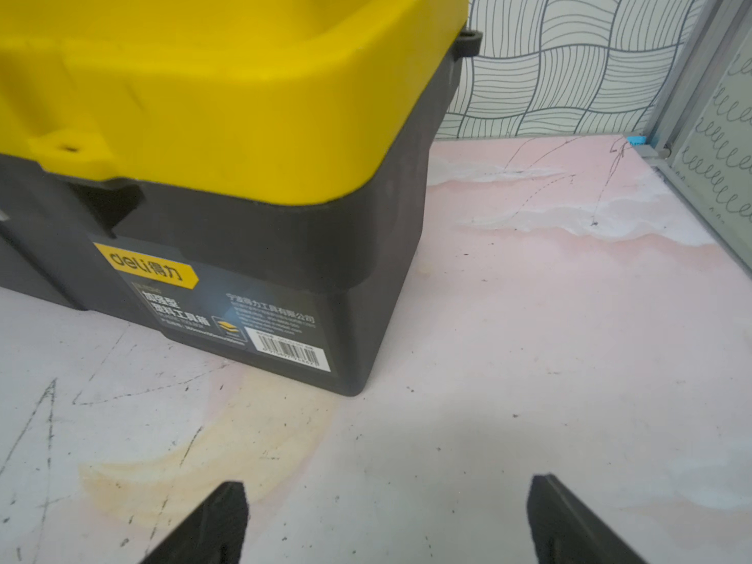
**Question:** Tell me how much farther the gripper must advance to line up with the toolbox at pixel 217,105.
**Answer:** approx. 13 millimetres

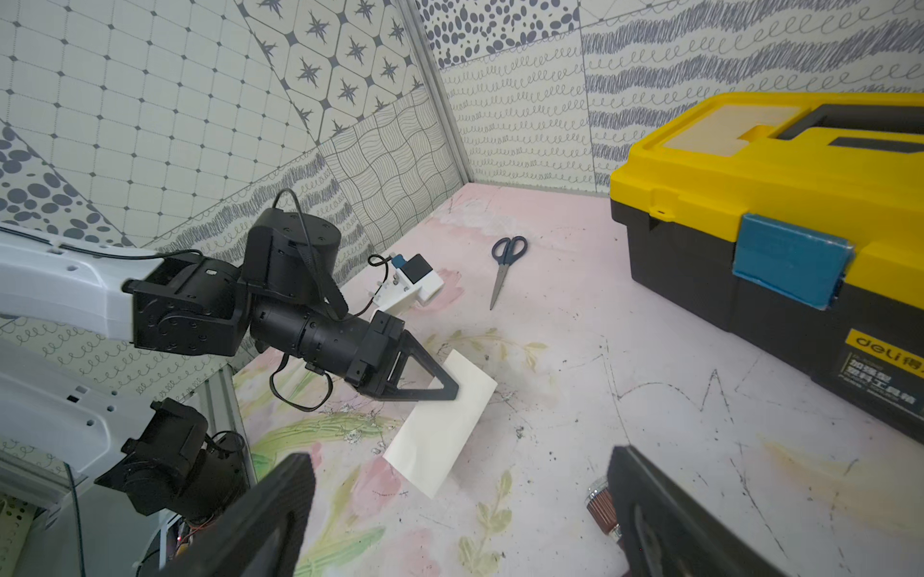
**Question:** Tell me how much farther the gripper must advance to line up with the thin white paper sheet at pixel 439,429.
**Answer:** approx. 161 millimetres

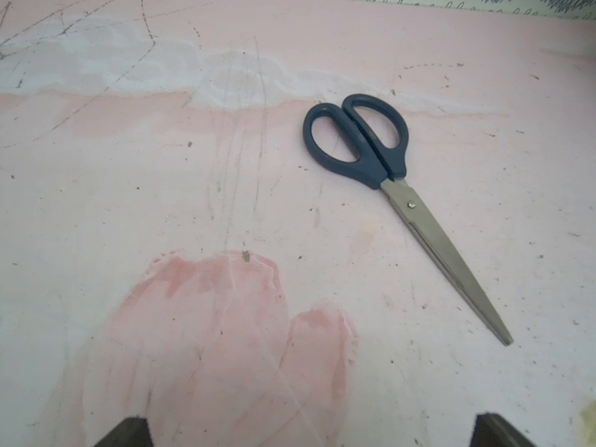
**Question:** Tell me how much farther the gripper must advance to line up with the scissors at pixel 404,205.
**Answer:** approx. 122 millimetres

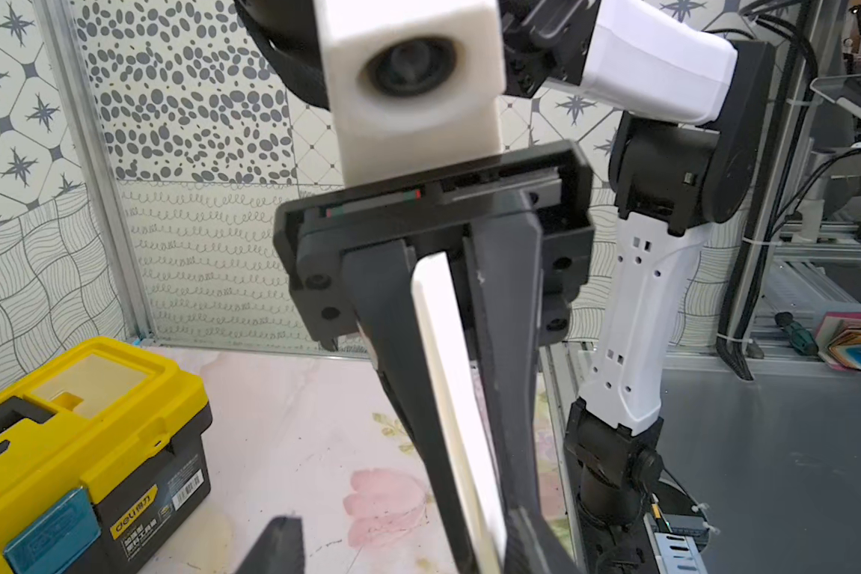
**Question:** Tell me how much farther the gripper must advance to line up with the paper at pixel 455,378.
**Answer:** approx. 32 millimetres

